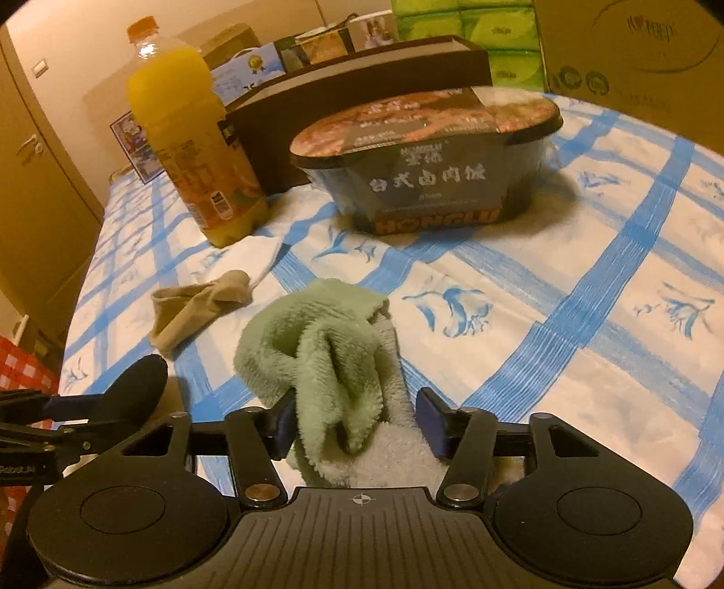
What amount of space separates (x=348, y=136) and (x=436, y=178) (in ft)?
0.222

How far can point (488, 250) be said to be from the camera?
22.6cm

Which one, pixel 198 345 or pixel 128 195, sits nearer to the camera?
pixel 198 345

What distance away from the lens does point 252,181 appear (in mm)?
335

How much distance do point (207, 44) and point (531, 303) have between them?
172.9 centimetres

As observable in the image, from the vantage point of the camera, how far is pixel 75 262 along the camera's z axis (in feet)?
4.586

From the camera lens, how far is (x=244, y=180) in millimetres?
325

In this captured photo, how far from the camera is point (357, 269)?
0.251 m

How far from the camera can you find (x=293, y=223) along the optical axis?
1.070ft

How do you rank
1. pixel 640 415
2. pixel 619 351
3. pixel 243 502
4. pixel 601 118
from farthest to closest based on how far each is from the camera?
1. pixel 601 118
2. pixel 619 351
3. pixel 640 415
4. pixel 243 502

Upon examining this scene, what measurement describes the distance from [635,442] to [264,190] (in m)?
0.432

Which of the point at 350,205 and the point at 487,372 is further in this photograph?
the point at 350,205

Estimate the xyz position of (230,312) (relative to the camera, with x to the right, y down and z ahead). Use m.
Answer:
(-0.108, -0.001, 0.266)

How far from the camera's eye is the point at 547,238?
0.217 m

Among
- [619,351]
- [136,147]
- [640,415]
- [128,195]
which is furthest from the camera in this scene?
[128,195]

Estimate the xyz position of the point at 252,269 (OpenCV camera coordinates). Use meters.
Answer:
(-0.096, -0.039, 0.287)

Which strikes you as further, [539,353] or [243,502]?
[539,353]

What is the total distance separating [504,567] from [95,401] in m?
0.271

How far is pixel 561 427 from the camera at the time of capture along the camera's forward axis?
0.077 metres

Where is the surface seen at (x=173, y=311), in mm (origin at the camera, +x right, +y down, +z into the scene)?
(-160, -2, 258)

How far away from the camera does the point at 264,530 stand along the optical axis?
0.046 meters

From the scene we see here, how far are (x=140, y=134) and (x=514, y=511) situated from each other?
1061 millimetres

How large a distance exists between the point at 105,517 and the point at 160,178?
95.3 cm
